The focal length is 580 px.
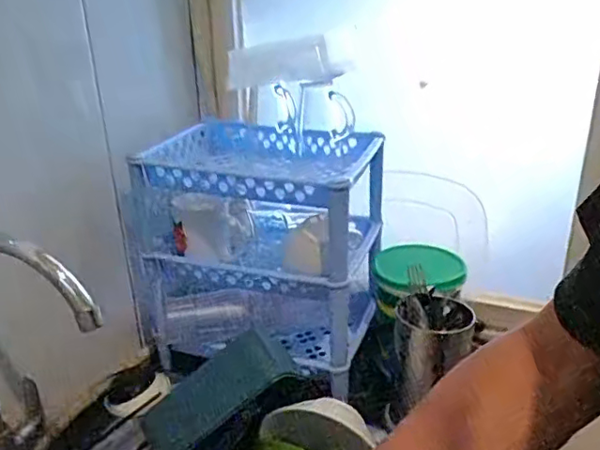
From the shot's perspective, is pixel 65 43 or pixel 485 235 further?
pixel 485 235

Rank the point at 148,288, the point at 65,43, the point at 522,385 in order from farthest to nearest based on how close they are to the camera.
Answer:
the point at 148,288
the point at 65,43
the point at 522,385

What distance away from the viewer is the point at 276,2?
0.768m

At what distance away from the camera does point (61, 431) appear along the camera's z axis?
2.494 ft

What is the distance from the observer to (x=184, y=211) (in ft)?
2.598

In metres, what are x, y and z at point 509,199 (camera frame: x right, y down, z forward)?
(0.317, -0.039, 0.869)

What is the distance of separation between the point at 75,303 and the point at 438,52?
0.573 meters

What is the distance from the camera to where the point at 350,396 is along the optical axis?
79.7 cm

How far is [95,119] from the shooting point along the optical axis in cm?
105.6

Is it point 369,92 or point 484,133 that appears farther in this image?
point 484,133

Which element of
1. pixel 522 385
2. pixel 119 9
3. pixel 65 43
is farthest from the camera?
pixel 65 43

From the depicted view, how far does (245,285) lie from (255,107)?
0.243 metres

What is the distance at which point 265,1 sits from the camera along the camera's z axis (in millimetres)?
748

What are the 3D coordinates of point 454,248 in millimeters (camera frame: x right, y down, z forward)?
(234, 35, 869)

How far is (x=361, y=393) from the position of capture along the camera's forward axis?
80.2 centimetres

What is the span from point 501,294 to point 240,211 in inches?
16.24

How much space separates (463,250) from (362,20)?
1.211ft

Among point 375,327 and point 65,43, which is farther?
point 375,327

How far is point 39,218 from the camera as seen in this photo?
1175mm

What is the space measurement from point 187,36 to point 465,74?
400mm

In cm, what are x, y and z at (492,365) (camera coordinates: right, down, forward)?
(12.5, 9.1, 37.2)

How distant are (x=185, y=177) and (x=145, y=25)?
0.188 m

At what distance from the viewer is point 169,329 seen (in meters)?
0.827
